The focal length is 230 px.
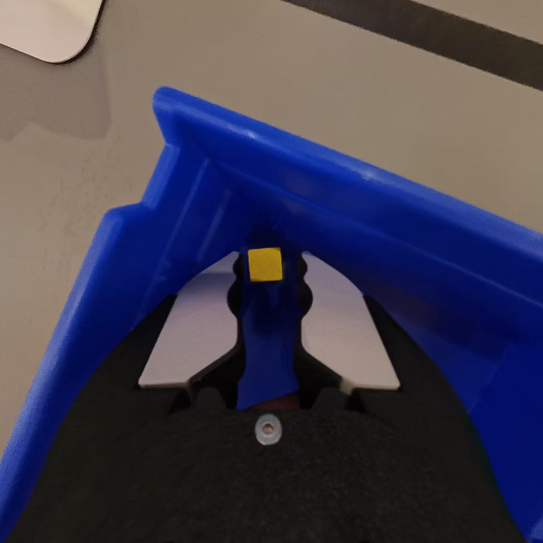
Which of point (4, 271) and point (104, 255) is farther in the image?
point (4, 271)

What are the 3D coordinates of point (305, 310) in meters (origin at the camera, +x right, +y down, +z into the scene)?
(0.015, 0.018, 0.104)

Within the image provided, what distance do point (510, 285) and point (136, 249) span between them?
12.0 cm

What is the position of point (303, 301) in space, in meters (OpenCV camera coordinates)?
(0.015, 0.014, 0.105)

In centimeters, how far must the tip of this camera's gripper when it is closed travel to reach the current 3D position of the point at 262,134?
9.0

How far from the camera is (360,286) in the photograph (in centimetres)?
15.5

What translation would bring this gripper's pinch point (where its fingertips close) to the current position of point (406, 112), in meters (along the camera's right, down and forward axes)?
(0.089, -0.094, 0.005)

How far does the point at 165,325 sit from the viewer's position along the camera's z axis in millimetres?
78

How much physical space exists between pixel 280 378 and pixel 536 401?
0.142 metres

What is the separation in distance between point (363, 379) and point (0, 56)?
318 mm

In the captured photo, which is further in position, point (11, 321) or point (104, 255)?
point (11, 321)

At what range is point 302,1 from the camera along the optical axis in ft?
0.494

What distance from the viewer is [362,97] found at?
150 mm

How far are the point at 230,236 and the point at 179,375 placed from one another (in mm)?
84

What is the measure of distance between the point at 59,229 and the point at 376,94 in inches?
9.74

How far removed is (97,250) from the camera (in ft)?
0.204

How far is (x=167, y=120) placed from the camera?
62 mm

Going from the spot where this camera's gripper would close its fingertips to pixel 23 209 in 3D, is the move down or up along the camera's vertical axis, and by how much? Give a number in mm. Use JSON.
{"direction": "up", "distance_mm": 38}

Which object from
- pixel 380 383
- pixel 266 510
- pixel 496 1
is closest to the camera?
pixel 266 510

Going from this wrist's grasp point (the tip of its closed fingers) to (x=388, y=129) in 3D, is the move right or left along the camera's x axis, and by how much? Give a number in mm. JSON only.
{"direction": "right", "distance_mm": 78}

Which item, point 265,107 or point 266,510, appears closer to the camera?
point 266,510

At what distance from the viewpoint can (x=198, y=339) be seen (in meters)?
0.074

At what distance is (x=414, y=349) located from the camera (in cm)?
7.1

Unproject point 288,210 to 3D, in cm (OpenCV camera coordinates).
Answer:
(0.8, -2.7, 10.3)

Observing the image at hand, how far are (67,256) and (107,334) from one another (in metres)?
0.145

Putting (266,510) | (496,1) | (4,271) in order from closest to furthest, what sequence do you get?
(266,510) < (496,1) < (4,271)

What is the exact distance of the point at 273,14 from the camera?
153mm
